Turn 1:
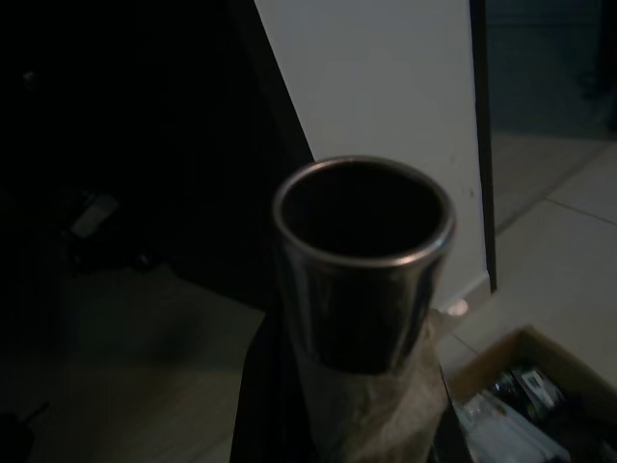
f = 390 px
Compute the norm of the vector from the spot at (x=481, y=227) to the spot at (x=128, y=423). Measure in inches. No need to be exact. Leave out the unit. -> 32
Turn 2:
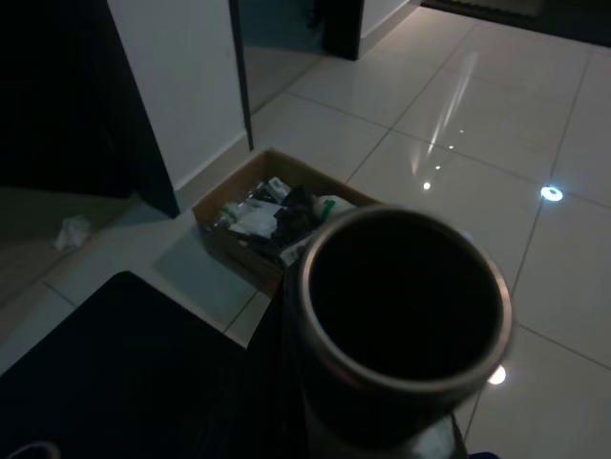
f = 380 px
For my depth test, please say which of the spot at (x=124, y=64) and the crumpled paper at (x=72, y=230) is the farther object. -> crumpled paper at (x=72, y=230)
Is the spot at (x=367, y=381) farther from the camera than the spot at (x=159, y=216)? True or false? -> False.
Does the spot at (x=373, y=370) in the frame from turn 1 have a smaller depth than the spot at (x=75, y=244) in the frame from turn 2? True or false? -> True.
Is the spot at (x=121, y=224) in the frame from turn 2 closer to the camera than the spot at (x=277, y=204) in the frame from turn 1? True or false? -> False.
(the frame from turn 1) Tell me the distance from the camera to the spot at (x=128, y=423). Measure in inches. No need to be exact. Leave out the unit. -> 32
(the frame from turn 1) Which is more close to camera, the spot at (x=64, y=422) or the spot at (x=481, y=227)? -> spot at (x=481, y=227)
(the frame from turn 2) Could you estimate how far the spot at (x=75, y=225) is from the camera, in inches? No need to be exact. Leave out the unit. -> 34
